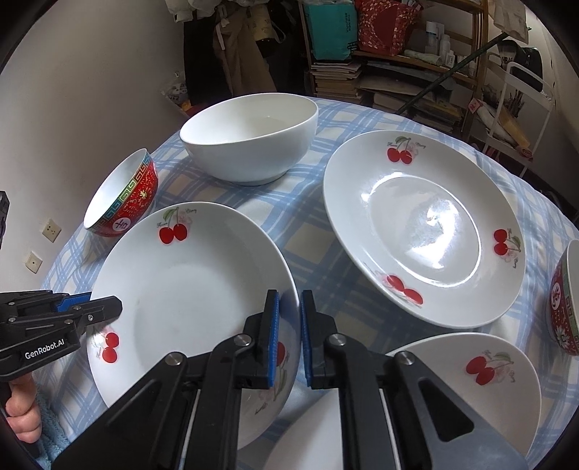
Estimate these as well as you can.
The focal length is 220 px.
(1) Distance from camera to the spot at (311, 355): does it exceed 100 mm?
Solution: No.
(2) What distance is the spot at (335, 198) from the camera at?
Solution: About 145 mm.
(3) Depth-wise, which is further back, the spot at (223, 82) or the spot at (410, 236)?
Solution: The spot at (223, 82).
